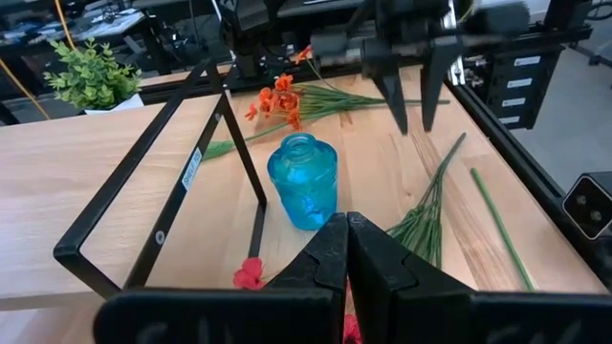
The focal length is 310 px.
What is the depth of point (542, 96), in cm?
64.6
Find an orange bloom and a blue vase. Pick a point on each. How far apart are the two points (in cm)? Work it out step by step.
Orange bloom: at (251, 114), depth ~ 51.7 cm
Blue vase: at (302, 162), depth ~ 29.5 cm
Difference in the image plane ~ 12.7 cm
Depth difference = 51.7 - 29.5 = 22.2 cm
Distance = sqrt(difference in the image plane**2 + depth difference**2) = sqrt(12.7**2 + 22.2**2) = 25.6 cm
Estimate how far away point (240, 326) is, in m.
0.036
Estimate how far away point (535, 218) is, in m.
0.309
